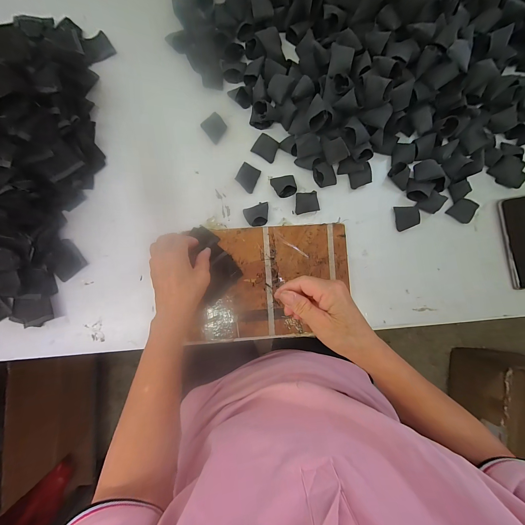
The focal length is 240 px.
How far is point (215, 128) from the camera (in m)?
0.409
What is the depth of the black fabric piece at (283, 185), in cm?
40.9
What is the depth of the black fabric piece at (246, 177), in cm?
41.2
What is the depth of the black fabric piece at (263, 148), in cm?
41.8
